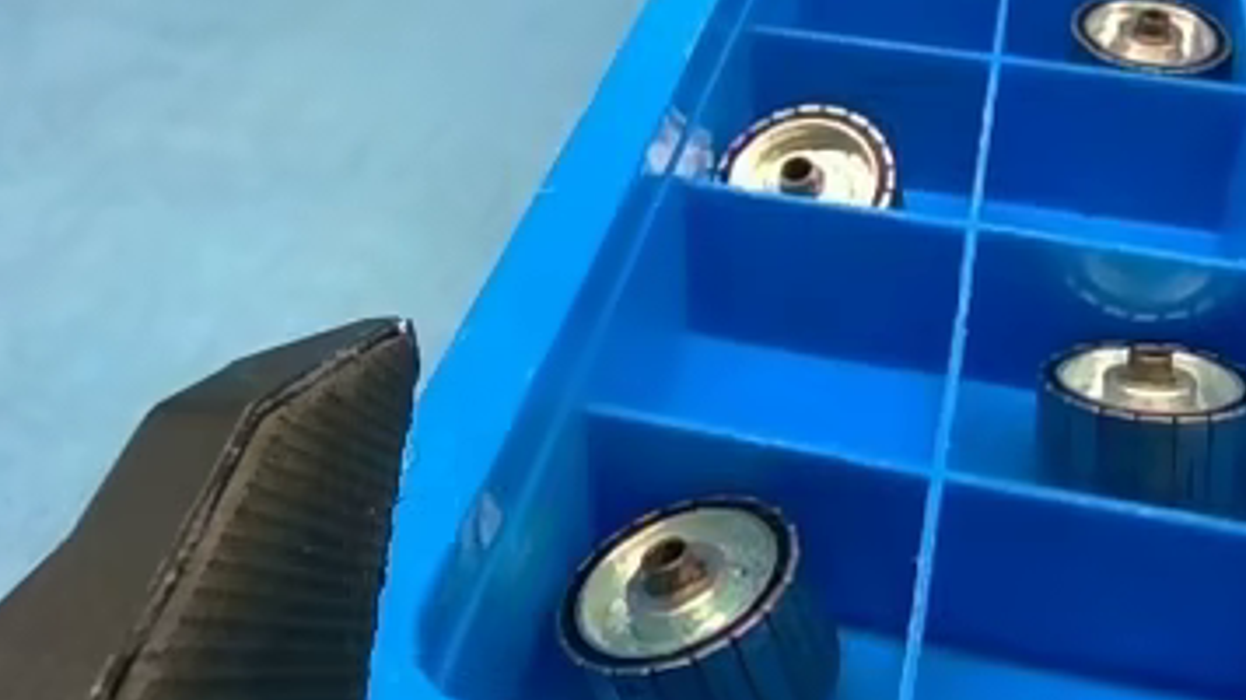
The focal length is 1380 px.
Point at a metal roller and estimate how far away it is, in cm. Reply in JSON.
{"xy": [701, 638], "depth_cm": 16.8}
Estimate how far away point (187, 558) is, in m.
0.07
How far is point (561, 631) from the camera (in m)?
0.18
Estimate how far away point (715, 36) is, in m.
0.25
